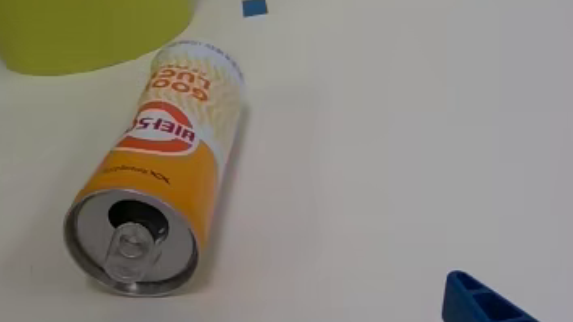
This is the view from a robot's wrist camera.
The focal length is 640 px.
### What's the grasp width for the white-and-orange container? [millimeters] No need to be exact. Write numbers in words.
forty-six millimetres

